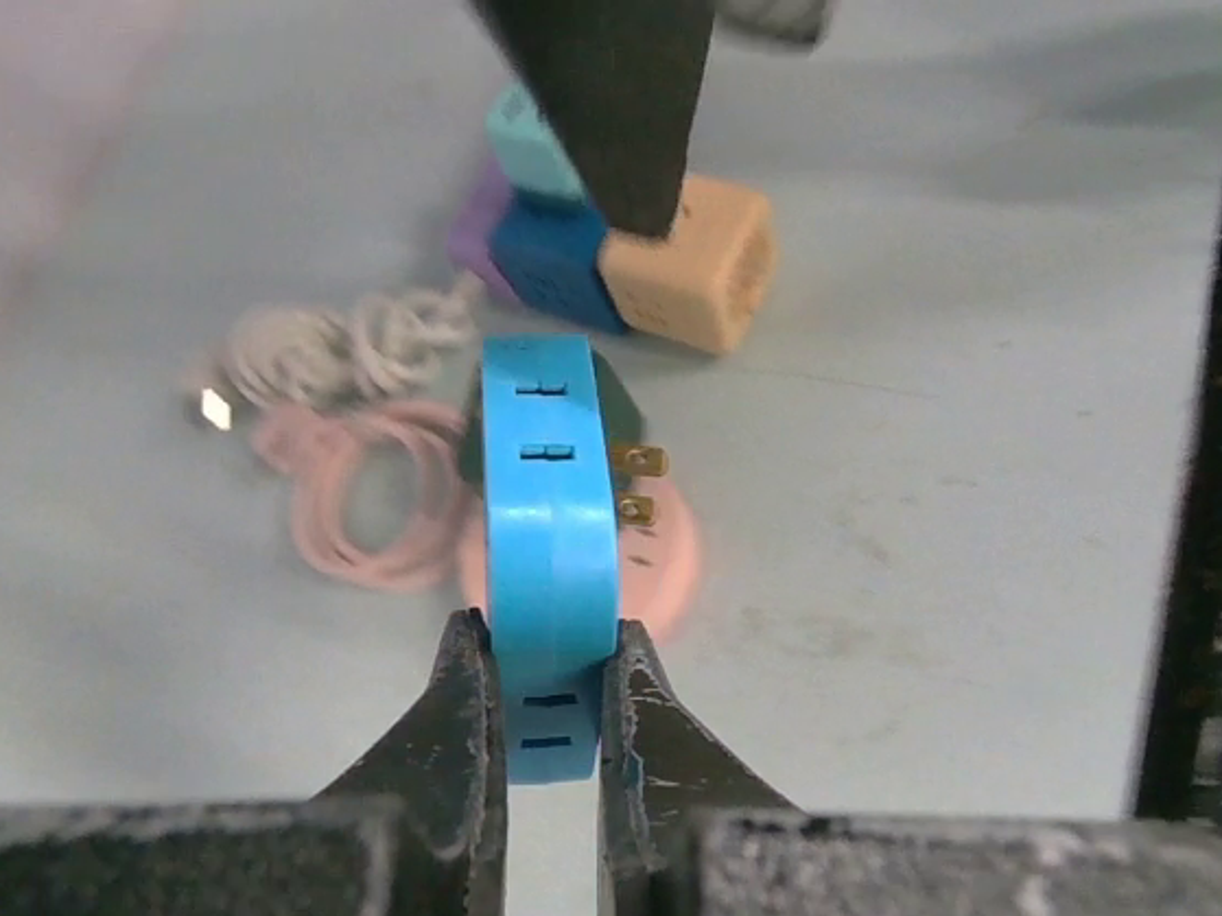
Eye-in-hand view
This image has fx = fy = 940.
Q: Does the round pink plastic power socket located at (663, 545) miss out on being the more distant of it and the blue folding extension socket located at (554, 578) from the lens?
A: No.
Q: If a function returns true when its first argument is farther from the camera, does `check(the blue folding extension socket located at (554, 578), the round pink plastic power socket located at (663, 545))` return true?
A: No.
